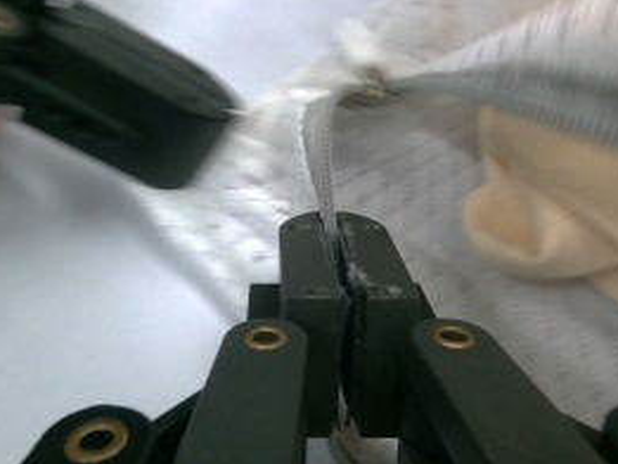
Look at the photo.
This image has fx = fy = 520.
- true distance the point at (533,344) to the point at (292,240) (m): 0.070
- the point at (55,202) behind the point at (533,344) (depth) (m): 0.022
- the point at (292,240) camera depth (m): 0.095
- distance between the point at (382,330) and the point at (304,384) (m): 0.019
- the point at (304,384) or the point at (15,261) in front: point at (304,384)
